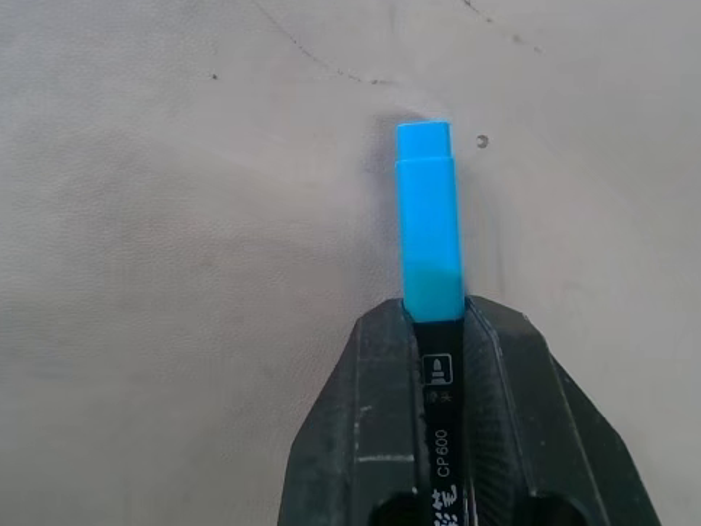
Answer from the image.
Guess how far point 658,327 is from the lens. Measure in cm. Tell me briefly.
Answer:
Seen from the camera, point 658,327 lies at a depth of 10.2 centimeters.
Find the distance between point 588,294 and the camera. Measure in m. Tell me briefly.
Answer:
Point 588,294 lies at roughly 0.101 meters from the camera.
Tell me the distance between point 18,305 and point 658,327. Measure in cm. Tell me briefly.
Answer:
From point 18,305 to point 658,327 it is 11.3 centimeters.
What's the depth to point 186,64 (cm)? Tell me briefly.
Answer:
Relative to the camera, point 186,64 sits at a depth of 10.5 centimeters.
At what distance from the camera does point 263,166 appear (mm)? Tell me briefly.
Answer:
From where the picture was taken, point 263,166 is about 103 millimeters away.
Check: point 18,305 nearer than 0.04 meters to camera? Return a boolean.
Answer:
false
